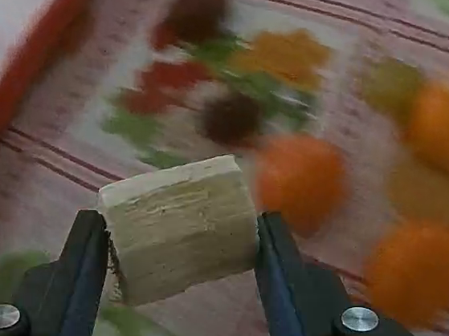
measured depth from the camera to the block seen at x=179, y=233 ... 11.1 cm
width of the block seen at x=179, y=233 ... 3.4 cm
